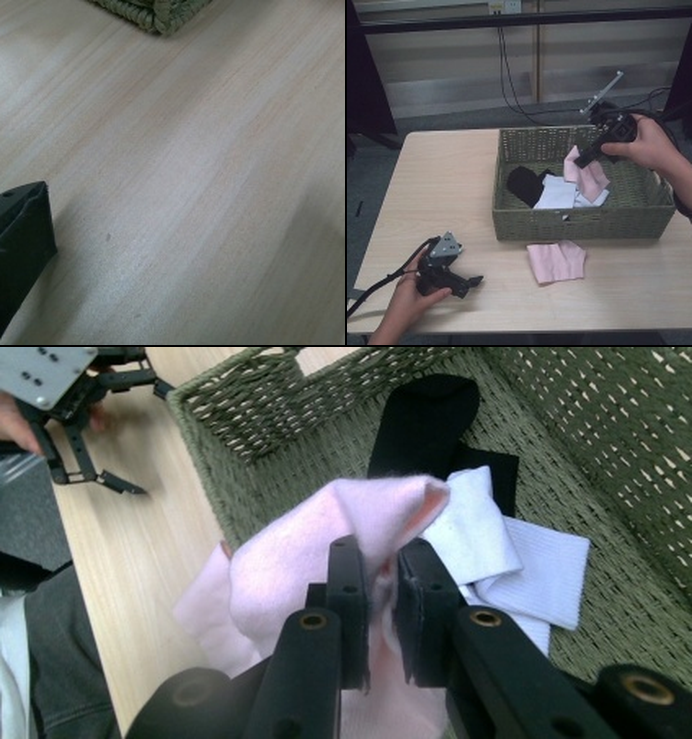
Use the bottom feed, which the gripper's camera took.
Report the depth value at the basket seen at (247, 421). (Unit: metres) 0.279 m
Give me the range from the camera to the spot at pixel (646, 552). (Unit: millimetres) 258 mm
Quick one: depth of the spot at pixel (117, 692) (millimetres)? 316 mm
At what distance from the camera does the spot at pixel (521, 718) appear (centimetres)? 4.7 cm
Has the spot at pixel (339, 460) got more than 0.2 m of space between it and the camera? yes
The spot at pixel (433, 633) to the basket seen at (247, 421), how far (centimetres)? 25.3 cm
